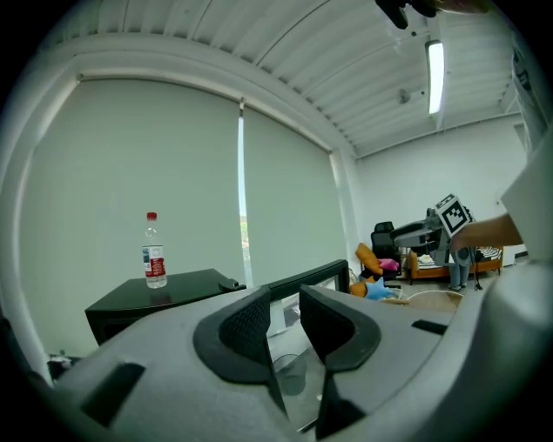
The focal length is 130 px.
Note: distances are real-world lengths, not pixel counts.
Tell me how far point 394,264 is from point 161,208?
99.36 inches

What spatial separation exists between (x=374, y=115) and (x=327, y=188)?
63.47 inches

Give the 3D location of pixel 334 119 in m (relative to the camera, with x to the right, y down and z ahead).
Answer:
(0.956, -1.698, 1.758)

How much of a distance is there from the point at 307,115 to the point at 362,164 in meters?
1.87

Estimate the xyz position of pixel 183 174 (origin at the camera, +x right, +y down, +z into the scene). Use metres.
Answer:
(-0.616, -0.307, 0.746)

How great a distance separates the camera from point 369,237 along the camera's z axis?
7.663ft

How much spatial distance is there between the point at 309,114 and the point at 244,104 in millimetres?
917

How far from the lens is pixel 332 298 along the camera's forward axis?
80mm

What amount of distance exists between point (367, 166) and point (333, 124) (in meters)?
1.30

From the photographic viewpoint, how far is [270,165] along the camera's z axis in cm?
123.2

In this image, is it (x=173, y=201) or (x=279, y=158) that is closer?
(x=173, y=201)

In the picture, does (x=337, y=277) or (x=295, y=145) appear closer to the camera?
(x=337, y=277)

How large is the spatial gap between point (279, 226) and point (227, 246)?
19.48 inches

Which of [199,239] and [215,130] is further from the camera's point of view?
[215,130]

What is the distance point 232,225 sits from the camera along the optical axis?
927mm

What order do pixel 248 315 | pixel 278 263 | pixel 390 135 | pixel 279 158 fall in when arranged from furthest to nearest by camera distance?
pixel 390 135
pixel 279 158
pixel 278 263
pixel 248 315

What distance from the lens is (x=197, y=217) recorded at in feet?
2.57

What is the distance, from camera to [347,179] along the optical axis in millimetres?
2015

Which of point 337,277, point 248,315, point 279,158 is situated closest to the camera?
point 248,315

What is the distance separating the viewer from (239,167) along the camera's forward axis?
3.357 feet

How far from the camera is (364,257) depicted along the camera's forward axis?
159.7 centimetres

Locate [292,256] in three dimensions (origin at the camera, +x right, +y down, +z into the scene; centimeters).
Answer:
(15.1, 34.3, 124.4)

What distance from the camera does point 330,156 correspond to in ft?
7.17
